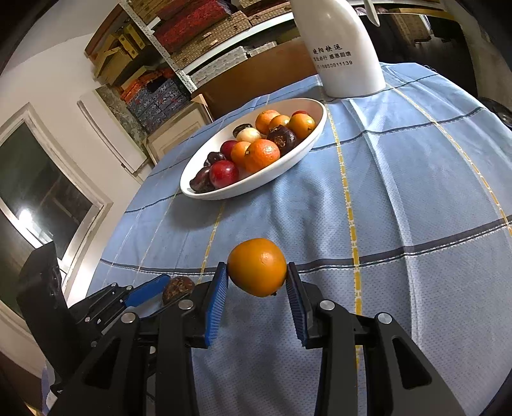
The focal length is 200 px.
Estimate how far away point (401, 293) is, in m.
0.098
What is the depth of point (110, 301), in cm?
14.6
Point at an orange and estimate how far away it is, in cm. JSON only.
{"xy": [256, 263], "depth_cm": 10.6}
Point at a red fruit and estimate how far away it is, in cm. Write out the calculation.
Pixel: (223, 172)
Edge pixels: (210, 178), (237, 168)
Size in the image = √((237 − 210)² + (178 − 168)²) = 29 px
Actual size ≈ 3.8 cm
Distance from the camera = focal length × actual size / size in the image = 200 × 3.8 / 29 = 26.2 cm
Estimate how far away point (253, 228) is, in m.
0.208
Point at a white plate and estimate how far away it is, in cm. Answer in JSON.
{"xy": [315, 108], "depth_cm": 26.1}
